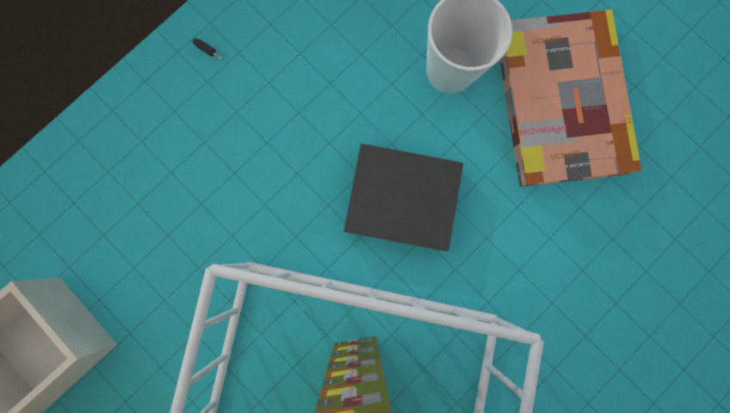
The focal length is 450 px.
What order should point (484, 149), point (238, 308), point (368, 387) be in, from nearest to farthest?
1. point (368, 387)
2. point (238, 308)
3. point (484, 149)

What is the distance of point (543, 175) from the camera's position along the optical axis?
51.9cm

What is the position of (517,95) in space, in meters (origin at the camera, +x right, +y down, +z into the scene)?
(0.178, -0.130, 0.529)

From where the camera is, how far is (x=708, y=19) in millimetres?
565

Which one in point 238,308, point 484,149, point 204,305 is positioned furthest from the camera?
point 484,149

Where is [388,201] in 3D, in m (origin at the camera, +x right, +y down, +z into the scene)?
(0.026, -0.005, 0.507)

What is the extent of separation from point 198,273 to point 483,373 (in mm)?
343

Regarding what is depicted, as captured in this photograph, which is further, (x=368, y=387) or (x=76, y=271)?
(x=76, y=271)

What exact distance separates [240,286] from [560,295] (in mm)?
368

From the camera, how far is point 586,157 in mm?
522

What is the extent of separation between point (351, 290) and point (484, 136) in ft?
0.793

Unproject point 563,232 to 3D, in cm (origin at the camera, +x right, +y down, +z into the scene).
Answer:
(23.4, 3.1, 53.4)

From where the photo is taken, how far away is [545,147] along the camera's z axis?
1.715ft

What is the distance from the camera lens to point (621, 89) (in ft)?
1.743

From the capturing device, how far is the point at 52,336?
44.4cm

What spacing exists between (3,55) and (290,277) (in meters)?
0.687

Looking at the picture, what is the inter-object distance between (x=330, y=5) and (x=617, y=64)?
13.80 inches

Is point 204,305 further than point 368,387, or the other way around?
point 204,305

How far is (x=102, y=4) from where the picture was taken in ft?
2.790

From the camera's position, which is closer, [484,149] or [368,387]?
[368,387]

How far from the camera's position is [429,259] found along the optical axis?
1.736 feet

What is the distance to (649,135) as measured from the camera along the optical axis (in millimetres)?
548

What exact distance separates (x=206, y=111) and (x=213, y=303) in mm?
228
